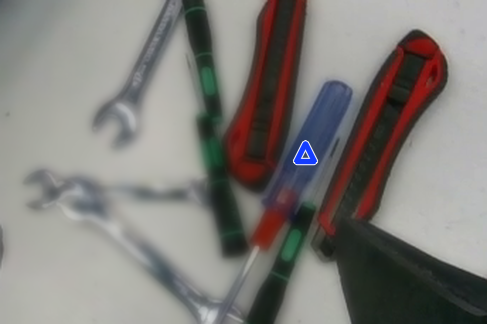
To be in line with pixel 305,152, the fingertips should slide 88 mm right.
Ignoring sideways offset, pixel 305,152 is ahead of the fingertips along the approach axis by 153 mm.
